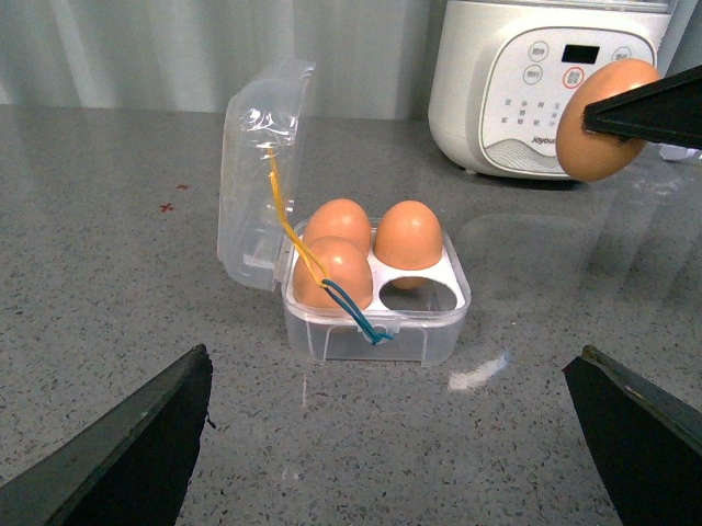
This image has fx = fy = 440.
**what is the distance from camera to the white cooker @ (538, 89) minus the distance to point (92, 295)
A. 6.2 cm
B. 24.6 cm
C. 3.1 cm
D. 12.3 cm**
D

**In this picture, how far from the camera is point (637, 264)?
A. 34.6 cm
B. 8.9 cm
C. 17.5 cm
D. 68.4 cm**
A

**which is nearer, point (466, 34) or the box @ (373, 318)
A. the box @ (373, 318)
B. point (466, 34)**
A

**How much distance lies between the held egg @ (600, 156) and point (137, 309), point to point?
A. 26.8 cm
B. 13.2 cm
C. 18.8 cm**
A

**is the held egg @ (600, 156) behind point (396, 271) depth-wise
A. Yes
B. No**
B

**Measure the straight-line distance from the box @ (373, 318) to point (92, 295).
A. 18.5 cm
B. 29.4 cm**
A

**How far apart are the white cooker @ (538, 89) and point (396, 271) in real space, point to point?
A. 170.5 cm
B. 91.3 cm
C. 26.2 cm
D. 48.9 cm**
C

